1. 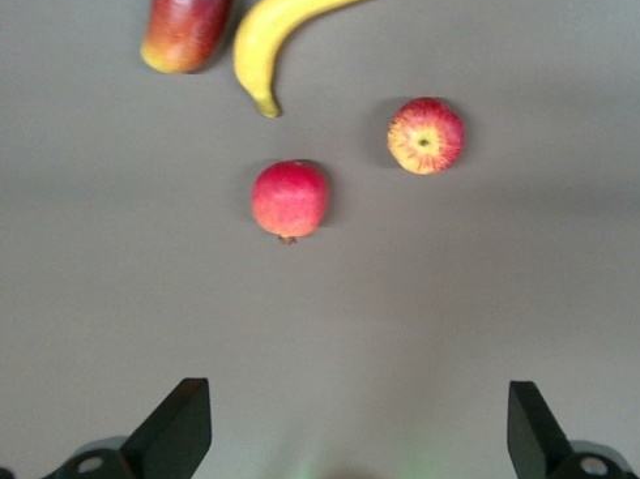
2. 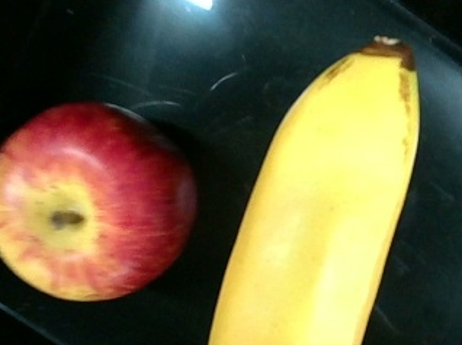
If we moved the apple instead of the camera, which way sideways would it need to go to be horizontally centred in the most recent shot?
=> right
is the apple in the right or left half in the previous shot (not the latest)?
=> right
